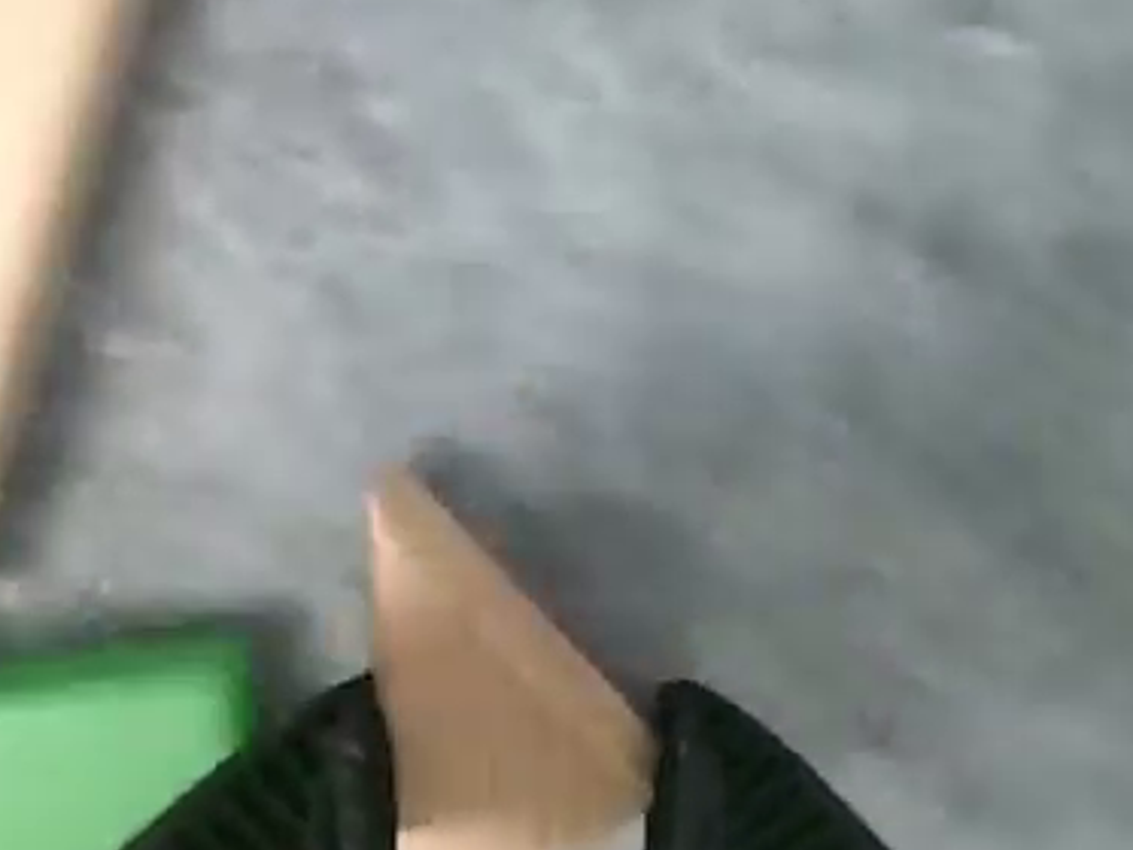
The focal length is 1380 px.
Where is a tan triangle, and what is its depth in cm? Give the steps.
Location: (451, 605)
Endpoints: (386, 714), (629, 702)
Apparent size = √((629 - 386)² + (714 - 702)²) = 243 px
True size ≈ 2.1 cm
Distance = focal length · true size / apparent size = 1380 · 2.1 / 243 = 11.9 cm
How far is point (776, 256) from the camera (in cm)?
10.5
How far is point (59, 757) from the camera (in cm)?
11.3
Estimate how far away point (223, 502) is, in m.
0.12
